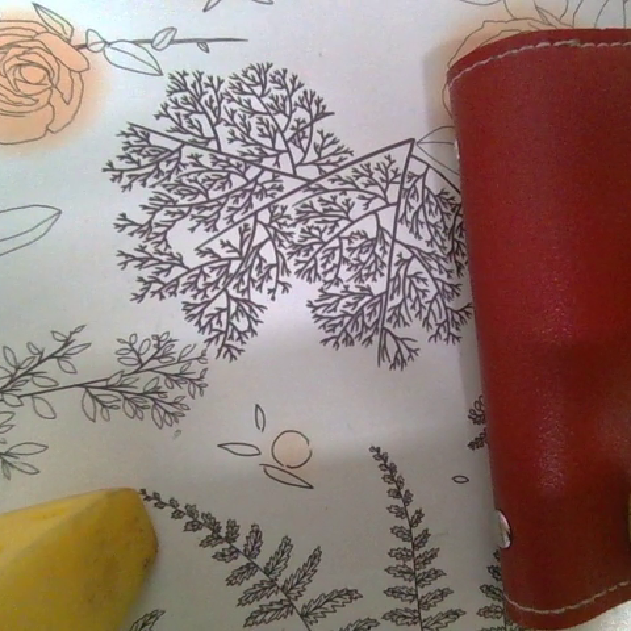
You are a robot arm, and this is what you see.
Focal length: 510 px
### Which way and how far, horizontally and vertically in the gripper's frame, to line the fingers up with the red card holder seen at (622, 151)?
Right by 1.7 inches; up by 2.3 inches.

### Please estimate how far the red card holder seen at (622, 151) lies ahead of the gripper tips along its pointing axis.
1.1 inches.

